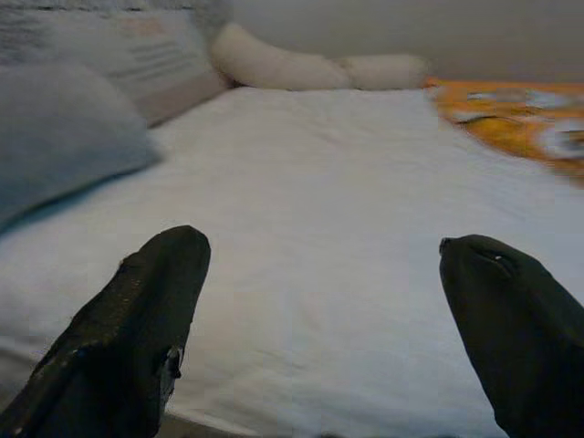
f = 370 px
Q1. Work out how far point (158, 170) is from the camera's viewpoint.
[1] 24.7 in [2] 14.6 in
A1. [1]

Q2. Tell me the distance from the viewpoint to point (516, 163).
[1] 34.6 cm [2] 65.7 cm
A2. [2]

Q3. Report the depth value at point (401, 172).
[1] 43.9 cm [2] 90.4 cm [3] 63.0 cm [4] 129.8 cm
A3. [3]

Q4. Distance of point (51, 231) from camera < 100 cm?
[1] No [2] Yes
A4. [2]

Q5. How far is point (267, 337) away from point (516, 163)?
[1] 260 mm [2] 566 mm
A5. [2]

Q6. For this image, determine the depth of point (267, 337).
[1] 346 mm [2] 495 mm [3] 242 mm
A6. [1]

